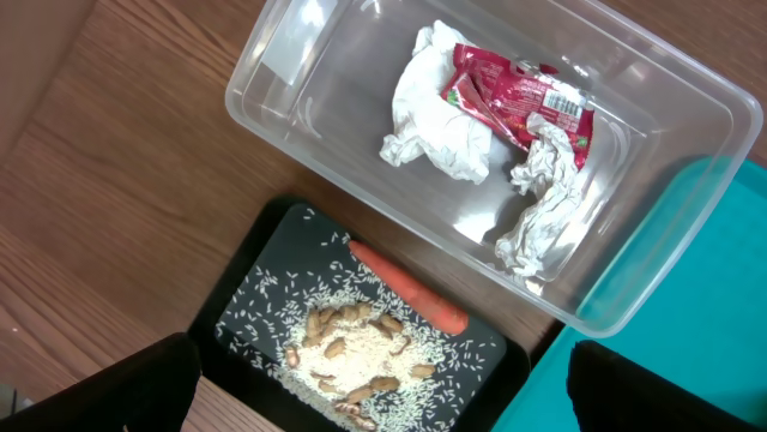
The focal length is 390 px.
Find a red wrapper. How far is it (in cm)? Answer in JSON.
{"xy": [520, 97], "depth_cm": 31.3}
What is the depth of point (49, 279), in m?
0.395
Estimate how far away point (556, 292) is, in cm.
36.4
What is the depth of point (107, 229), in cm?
38.7
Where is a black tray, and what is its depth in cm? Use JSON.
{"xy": [259, 270], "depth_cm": 37.7}
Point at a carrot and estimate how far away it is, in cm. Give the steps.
Position in the image: (408, 288)
Endpoints: (351, 252), (464, 329)
Span in the image = sqrt((464 - 351)**2 + (329 - 252)**2) = 137 px
Physical span ~ 12.2 cm
Distance from the camera = focal length * physical span / span in the image = 390 * 12.2 / 137 = 34.7 cm
